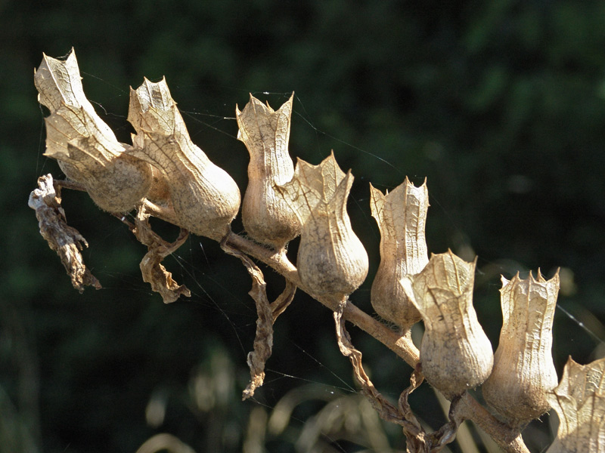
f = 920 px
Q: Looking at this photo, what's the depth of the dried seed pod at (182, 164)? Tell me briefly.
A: Roughly 14.1 centimetres.
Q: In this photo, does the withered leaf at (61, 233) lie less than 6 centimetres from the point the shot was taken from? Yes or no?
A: No
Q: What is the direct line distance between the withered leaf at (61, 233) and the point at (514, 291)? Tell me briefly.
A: Approximately 7.1 centimetres.
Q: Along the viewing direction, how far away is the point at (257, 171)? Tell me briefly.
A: About 14.9 centimetres from the camera.
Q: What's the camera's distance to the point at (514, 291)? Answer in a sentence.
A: It's about 14.1 centimetres away.
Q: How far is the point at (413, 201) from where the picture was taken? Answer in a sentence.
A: The point at (413, 201) sits about 14.6 centimetres away.
